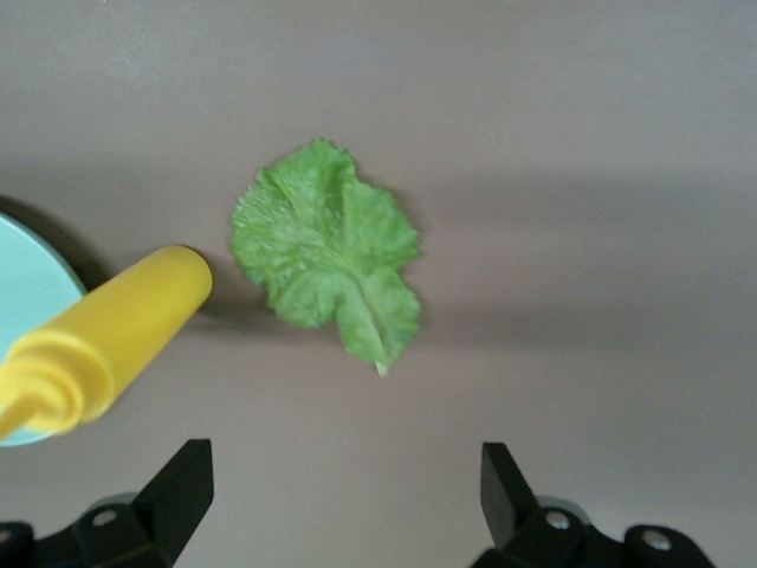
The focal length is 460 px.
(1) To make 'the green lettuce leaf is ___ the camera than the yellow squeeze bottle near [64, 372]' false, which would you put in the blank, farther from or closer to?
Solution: closer to
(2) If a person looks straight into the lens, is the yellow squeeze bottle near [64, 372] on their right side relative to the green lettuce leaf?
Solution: yes
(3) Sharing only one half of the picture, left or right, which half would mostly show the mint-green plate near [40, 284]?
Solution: left
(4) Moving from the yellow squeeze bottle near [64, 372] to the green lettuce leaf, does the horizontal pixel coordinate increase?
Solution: yes
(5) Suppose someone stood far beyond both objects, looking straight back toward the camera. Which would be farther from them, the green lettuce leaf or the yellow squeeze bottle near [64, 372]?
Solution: the yellow squeeze bottle
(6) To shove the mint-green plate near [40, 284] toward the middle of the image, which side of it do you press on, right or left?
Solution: left
